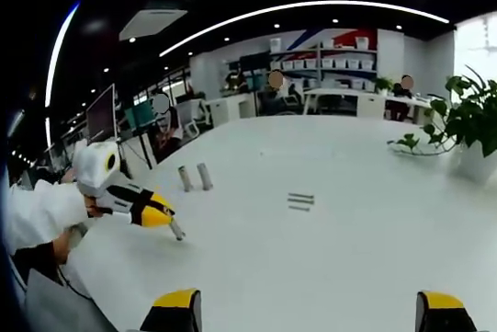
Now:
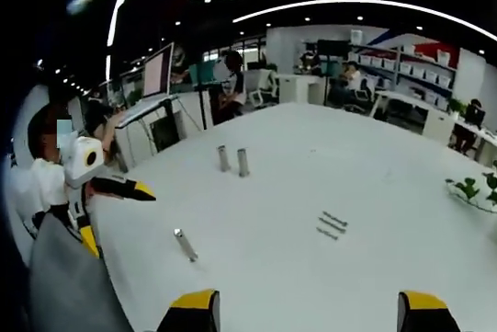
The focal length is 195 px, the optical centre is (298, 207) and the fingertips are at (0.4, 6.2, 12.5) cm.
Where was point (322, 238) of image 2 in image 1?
[295, 212]
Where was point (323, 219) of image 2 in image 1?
[291, 198]
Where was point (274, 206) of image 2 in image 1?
[243, 202]
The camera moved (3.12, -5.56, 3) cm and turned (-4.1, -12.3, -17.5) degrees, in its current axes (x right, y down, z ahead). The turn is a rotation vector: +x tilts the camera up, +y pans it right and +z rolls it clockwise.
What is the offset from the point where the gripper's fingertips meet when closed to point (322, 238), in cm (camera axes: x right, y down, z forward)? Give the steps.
Match in image 1: (295, 212)
Lens distortion: small
Corrected for the turn = (295, 212) rotated by (4.1, 12.3, 17.5) degrees = (337, 203)
Disparity in y = 203 − 238 = -35 px
Pixels from centre = 203 − 207 = -4 px
Depth = (focal length × move down − pixels from centre × move ahead) ÷ disparity = (195 × (-5.56) − (-4) × 3) ÷ (-35) = (-1084.2 − (-12)) ÷ (-35) = -1072.2 ÷ (-35) = 30.6 cm
Right of the camera = (x − centre x) × depth ÷ focal length = (322 − 298) × 30.6 ÷ 195 = 3.8 cm
Down from the camera = (y − centre y) × depth ÷ focal length = (238 − 207) × 30.6 ÷ 195 = 4.9 cm
Offset = (right, down, depth) − fingertips = (3.8, 4.9, 30.6) − (0.4, 6.2, 12.5) = (3.4, -1.3, 18.1) cm
Would the fingertips close on that exact spot? no
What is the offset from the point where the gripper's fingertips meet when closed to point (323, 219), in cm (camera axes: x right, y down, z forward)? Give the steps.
Match in image 1: (291, 198)
Lens distortion: small
Corrected for the turn = (291, 198) rotated by (4.1, 12.3, 17.5) degrees = (338, 189)
Disparity in y = 189 − 219 = -30 px
Pixels from centre = 189 − 207 = -18 px
Depth = (focal length × move down − pixels from centre × move ahead) ÷ disparity = (195 × (-5.56) − (-18) × 3) ÷ (-30) = (-1084.2 − (-54)) ÷ (-30) = -1030.2 ÷ (-30) = 34.3 cm
Right of the camera = (x − centre x) × depth ÷ focal length = (323 − 298) × 34.3 ÷ 195 = 4.4 cm
Down from the camera = (y − centre y) × depth ÷ focal length = (219 − 207) × 34.3 ÷ 195 = 2.1 cm
Offset = (right, down, depth) − fingertips = (4.4, 2.1, 34.3) − (0.4, 6.2, 12.5) = (4.0, -4.1, 21.8) cm
Would the fingertips close on that exact spot? no
